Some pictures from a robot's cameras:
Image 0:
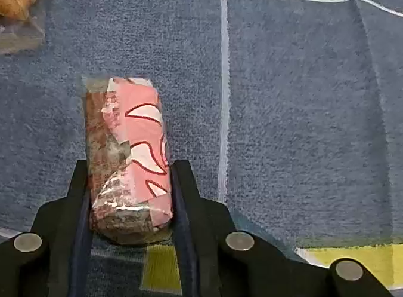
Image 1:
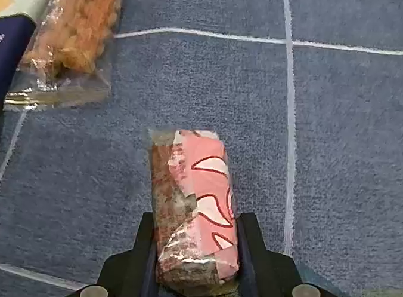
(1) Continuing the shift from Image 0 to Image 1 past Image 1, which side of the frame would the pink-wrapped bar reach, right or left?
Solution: right
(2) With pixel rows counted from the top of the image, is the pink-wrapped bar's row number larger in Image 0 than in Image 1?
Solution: no
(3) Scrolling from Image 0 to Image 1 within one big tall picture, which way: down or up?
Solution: up
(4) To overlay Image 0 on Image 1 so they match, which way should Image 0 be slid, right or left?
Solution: right
